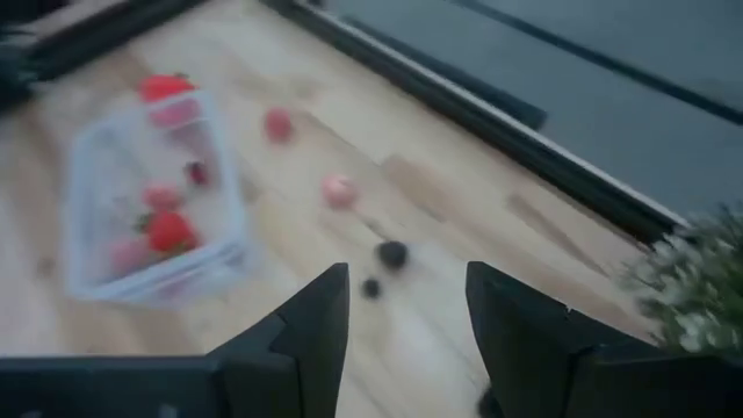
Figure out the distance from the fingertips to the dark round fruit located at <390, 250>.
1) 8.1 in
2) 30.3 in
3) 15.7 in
1
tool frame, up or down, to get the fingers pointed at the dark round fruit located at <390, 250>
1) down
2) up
1
